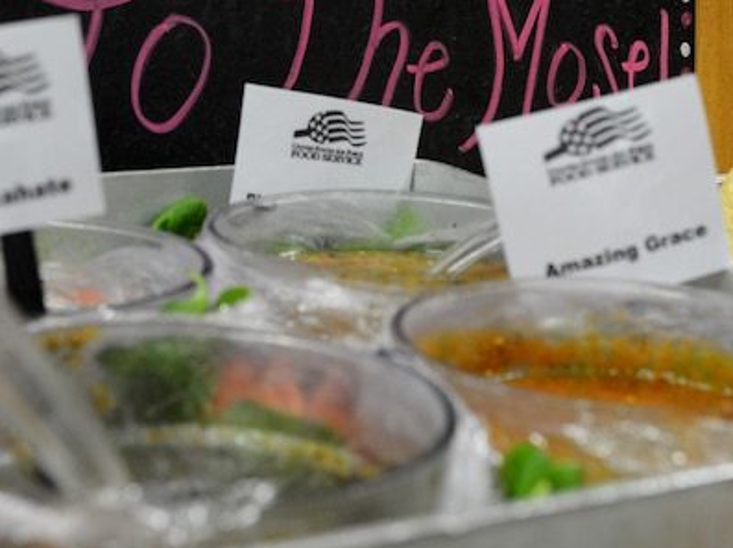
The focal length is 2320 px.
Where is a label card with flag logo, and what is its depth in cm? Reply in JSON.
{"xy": [610, 187], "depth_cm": 79.4}
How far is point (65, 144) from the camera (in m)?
0.709
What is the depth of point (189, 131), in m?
1.073
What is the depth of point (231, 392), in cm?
67.9
